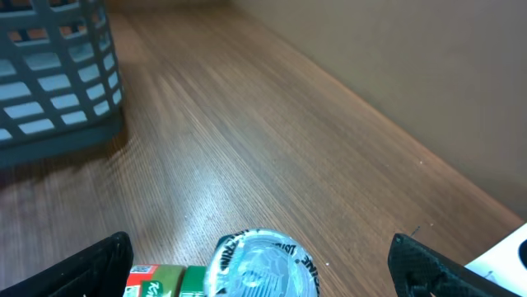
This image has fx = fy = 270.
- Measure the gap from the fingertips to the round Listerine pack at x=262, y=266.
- About 0.8 inches.
